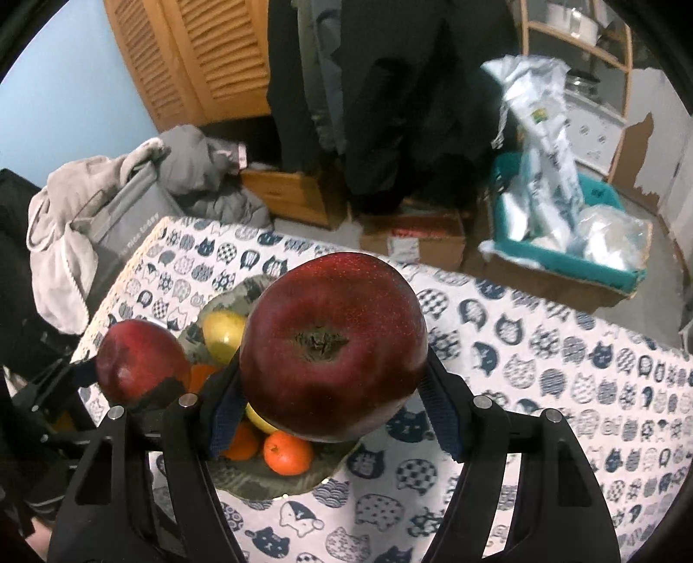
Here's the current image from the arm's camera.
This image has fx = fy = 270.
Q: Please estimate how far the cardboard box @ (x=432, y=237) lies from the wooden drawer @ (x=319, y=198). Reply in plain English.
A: approx 35.6 centimeters
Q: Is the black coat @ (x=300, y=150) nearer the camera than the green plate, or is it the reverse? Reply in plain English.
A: The green plate, by the look of it.
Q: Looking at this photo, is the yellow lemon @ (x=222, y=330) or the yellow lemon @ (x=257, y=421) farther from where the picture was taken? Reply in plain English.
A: Farther: the yellow lemon @ (x=222, y=330)
